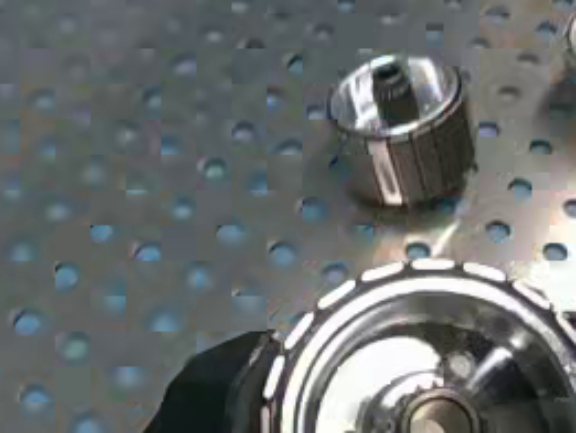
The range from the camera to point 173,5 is 355 mm.
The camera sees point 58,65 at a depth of 342 mm.
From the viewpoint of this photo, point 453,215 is 273 mm away.
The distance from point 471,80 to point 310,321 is 224 mm.
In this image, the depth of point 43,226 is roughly 296 mm.
